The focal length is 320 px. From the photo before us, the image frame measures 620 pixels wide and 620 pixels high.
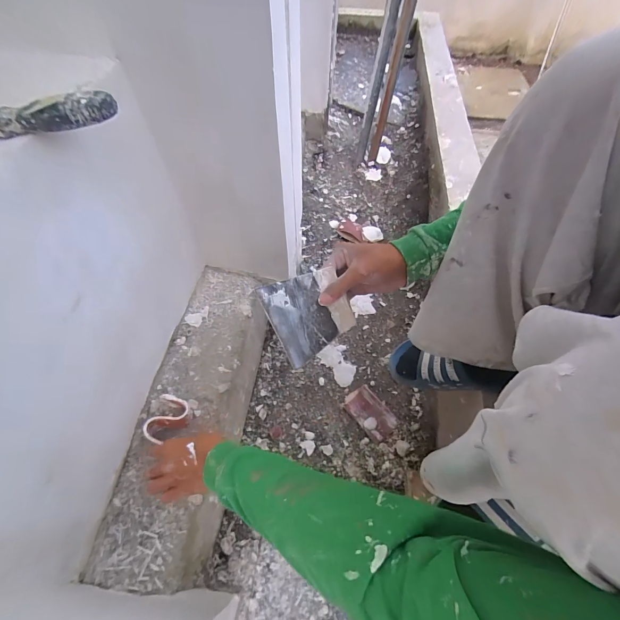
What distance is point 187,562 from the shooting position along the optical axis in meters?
0.477

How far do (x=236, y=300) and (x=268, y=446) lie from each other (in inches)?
13.35

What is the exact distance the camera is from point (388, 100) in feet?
3.405

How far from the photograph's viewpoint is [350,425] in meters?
0.765

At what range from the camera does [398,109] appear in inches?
53.06

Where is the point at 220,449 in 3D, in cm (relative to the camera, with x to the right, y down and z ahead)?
(-11.4, 17.8, 40.5)

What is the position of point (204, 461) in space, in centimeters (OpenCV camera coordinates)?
(-13.6, 19.7, 41.0)

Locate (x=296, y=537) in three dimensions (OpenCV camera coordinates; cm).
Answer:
(-1.3, 21.7, 30.2)

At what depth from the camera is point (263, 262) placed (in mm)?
678

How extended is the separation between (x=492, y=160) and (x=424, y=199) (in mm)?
875

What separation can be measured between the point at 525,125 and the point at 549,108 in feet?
0.056

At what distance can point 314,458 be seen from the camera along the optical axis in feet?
2.338

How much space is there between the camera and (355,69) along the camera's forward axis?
4.684ft

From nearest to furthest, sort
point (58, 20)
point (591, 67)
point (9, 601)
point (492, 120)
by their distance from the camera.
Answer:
point (591, 67) < point (9, 601) < point (58, 20) < point (492, 120)

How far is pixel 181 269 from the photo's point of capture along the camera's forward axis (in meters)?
0.570

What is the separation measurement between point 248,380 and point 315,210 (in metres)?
0.650

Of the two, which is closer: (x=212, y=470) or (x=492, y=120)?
(x=212, y=470)

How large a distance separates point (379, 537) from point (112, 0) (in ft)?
1.869

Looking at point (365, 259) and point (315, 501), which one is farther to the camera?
point (365, 259)

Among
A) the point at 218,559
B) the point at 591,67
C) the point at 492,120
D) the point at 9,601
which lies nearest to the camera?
the point at 591,67

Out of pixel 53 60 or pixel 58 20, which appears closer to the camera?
pixel 58 20

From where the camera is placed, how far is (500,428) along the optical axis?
0.168 metres

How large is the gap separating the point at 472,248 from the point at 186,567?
23.31 inches
